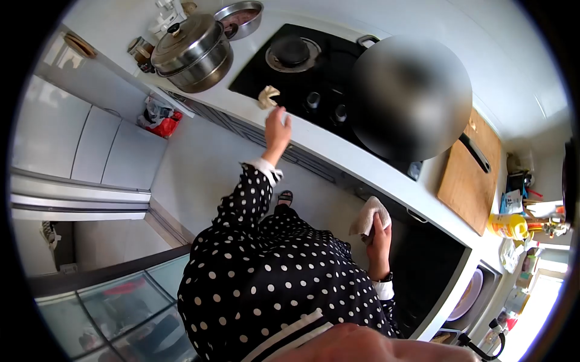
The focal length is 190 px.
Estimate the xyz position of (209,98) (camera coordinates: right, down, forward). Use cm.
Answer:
(-34.5, -35.3, 64.0)

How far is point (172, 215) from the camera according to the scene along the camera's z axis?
1.479 m

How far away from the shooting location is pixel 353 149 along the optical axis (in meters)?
0.552

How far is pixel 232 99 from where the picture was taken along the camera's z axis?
0.609 metres

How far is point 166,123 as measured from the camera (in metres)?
1.443

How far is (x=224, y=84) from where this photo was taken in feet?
1.987

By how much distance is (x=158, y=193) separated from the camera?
147.9 cm

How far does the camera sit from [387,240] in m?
0.399

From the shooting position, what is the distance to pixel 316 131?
55.5 centimetres

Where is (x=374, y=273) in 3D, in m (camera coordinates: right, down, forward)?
(0.193, 0.212, 0.375)

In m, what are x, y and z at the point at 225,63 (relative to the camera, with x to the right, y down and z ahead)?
(-0.263, -0.467, 0.564)

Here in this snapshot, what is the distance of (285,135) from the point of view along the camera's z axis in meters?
0.464
